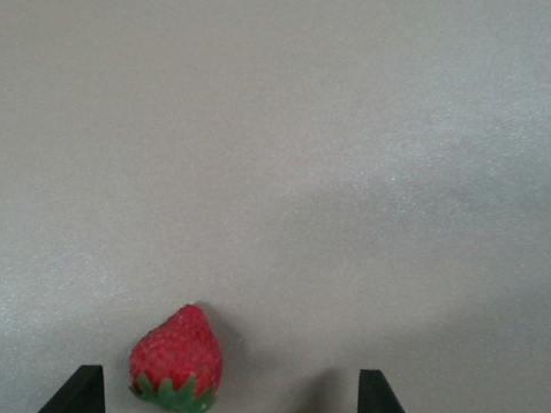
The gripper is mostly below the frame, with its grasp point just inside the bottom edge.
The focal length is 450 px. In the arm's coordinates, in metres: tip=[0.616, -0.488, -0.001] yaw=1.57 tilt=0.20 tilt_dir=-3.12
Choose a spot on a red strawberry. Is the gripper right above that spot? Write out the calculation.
Red strawberry: pixel (178, 359)
Where the gripper would land: (231, 394)
Gap right in the picture ~ -0.015 m
Gap up in the picture ~ 0.018 m
Picture right, in the arm's axes = (cos(yaw), sin(yaw)) = (cos(1.57), sin(1.57)) = (0.001, 1.000)
Picture up, in the arm's axes = (-sin(yaw), cos(yaw)) = (-1.000, 0.001)
Move = gap right * picture right + gap up * picture up = -0.015 * (0.001, 1.000) + 0.018 * (-1.000, 0.001) = (-0.018, -0.015) m
Goal = tip + move = (0.616, -0.488) + (-0.018, -0.015) = (0.598, -0.503) m
Length of the move = sqrt((-0.018)**2 + (-0.015)**2) = 0.023 m
Lined up (within 0.02 m)? 0.023 >= 0.02, so no
